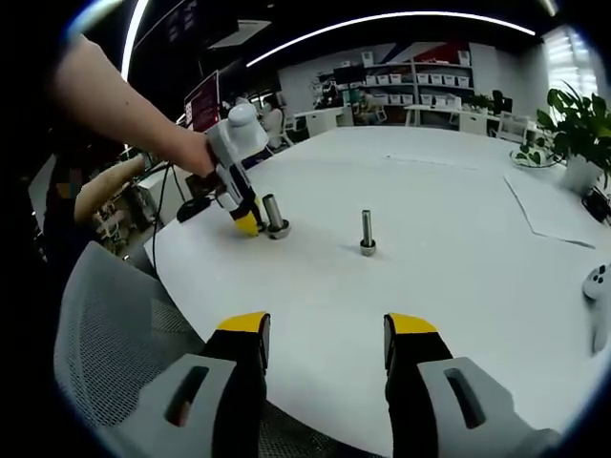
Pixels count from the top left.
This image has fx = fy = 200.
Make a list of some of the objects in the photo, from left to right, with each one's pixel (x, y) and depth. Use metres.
- black monitor: [202, 106]; 0.617 m
- black monitor: [350, 74]; 3.636 m
- white storage bin: [368, 57]; 3.769 m
- white storage bin: [422, 78]; 3.494 m
- white storage bin: [450, 80]; 3.112 m

